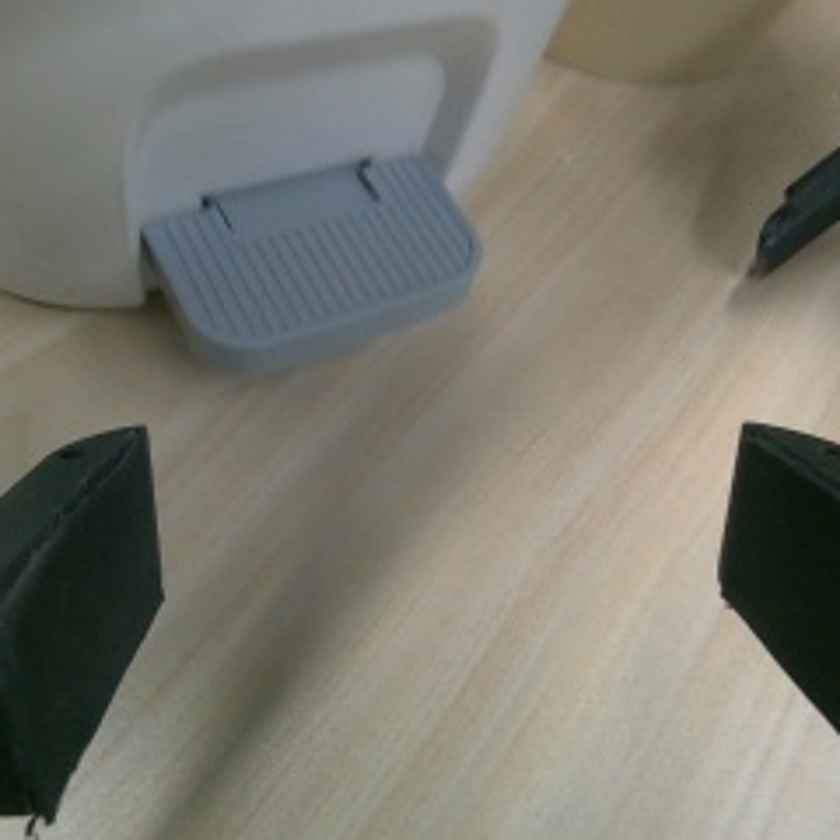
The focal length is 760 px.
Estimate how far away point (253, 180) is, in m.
0.16
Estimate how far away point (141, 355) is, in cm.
17.8
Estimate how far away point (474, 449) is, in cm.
18.3
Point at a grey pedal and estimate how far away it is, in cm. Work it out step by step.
Position in the image: (320, 257)
Edges: (172, 306), (459, 216)
Span in pixels = √((459 - 172)² + (306 - 216)²) = 301 px
Real span ≈ 6.7 cm
Distance = focal length · real span / span in pixels = 760 · 6.7 / 301 = 16.9 cm
